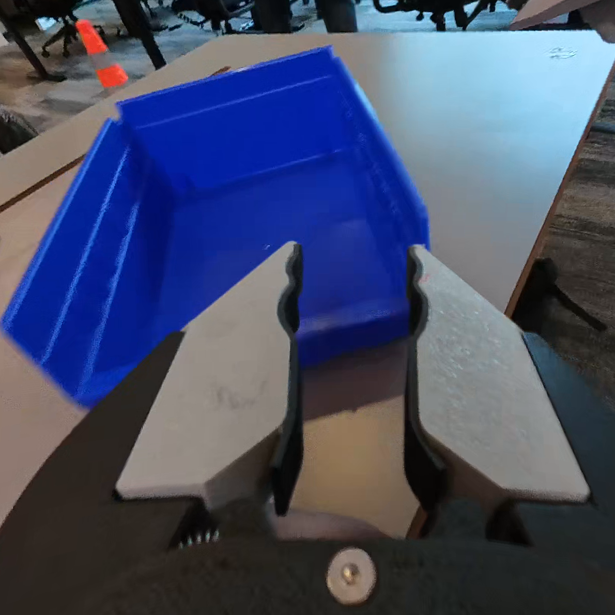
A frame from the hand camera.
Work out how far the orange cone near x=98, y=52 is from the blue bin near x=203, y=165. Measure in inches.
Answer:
Somewhere around 67.9in.
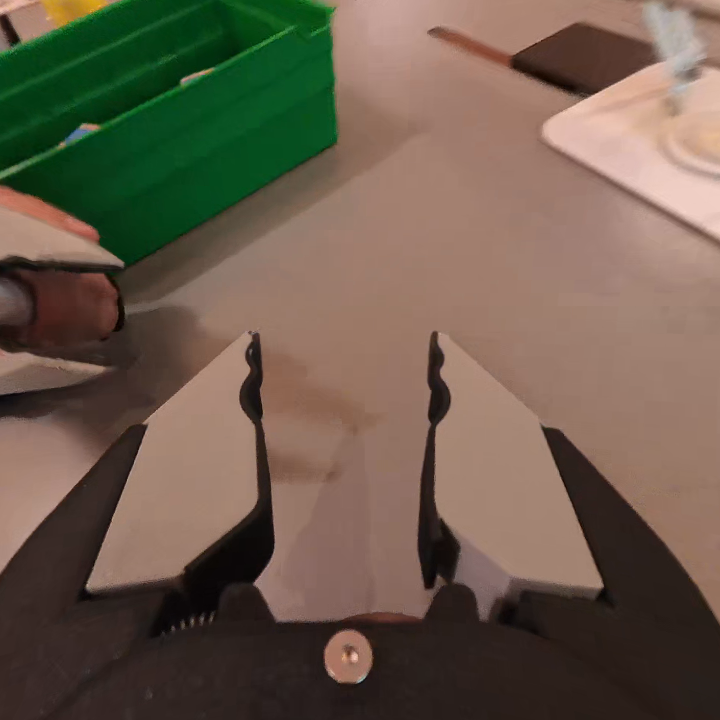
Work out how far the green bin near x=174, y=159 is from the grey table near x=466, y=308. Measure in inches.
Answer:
Somewhere around 9.4in.
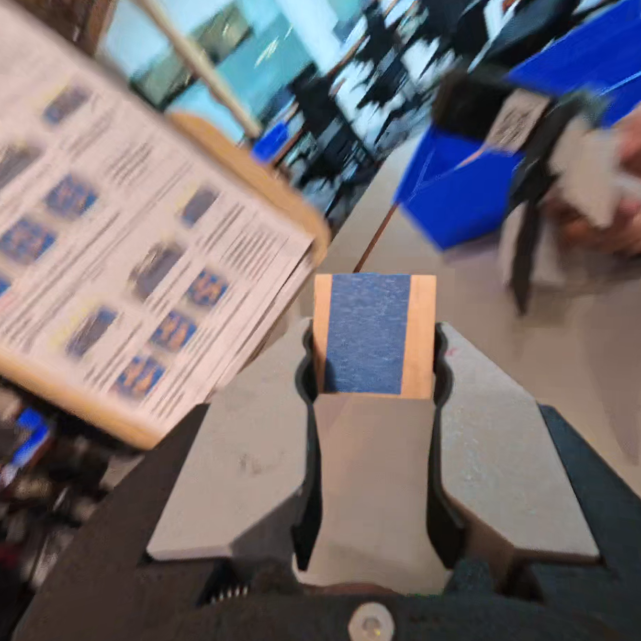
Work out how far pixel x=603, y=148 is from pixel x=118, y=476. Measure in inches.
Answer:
Somewhere around 140.7in.
